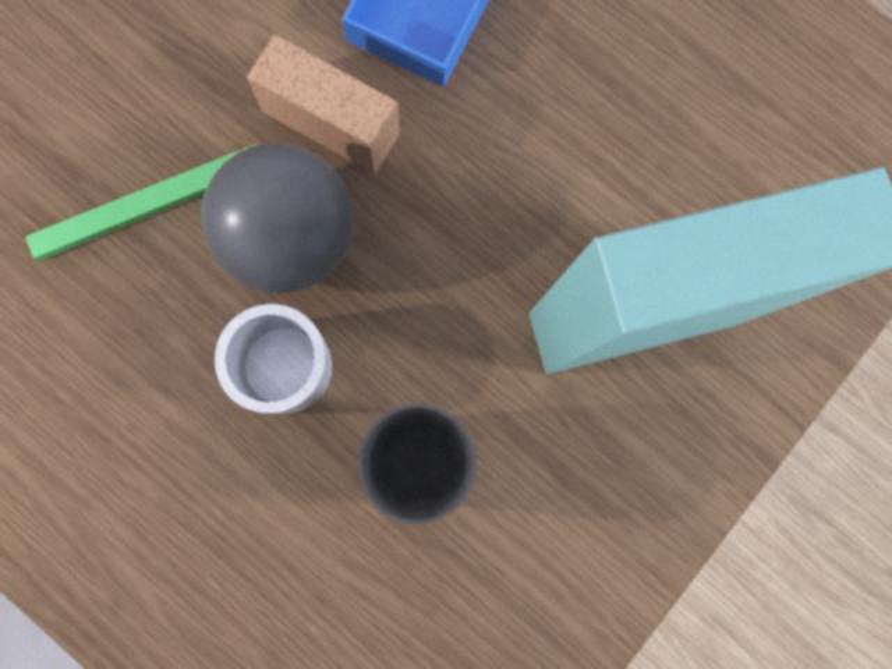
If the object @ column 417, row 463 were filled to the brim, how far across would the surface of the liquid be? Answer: Roughly 0.045 meters.
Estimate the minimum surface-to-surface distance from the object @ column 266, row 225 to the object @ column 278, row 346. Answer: Roughly 0.007 meters.
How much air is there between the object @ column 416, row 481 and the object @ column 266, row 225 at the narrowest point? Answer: Roughly 0.068 meters.
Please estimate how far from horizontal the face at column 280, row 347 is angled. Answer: Roughly 0 degrees.
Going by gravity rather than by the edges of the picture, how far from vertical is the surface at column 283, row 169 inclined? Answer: Roughly 64 degrees.
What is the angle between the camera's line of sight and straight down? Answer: Roughly 8 degrees.
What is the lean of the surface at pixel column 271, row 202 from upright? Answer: Roughly 82 degrees.
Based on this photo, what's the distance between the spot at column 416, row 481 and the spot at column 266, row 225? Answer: Roughly 0.137 meters.
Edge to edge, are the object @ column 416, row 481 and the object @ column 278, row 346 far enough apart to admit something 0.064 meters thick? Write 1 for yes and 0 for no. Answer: 0
